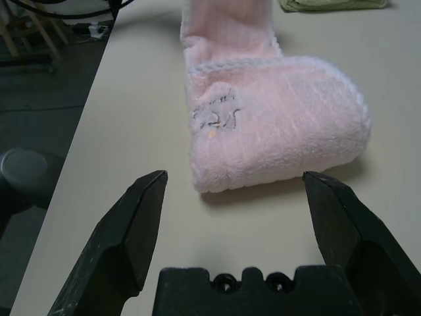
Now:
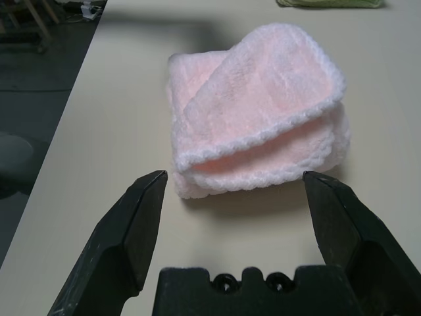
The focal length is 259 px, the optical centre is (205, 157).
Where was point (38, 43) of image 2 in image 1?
[49, 63]
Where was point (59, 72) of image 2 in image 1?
[69, 90]
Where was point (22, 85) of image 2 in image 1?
[34, 104]
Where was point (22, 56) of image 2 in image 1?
[34, 76]
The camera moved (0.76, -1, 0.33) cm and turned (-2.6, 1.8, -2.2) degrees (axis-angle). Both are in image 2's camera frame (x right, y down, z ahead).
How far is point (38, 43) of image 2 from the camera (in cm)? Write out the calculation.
In image 1: (49, 63)
Lens distortion: small
Without the rotation = (49, 63) rotated by (2.6, -1.8, 2.2) degrees = (39, 41)
Parallax in y = 41 - 43 = -2 px, too small to triangulate
Depth by eye ~ 187.1 cm
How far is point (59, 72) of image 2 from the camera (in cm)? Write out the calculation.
In image 1: (69, 90)
Lens distortion: small
Without the rotation = (69, 90) rotated by (2.6, -1.8, 2.2) degrees = (60, 70)
Parallax in y = 70 - 72 = -2 px, too small to triangulate
Depth by eye ~ 176.0 cm
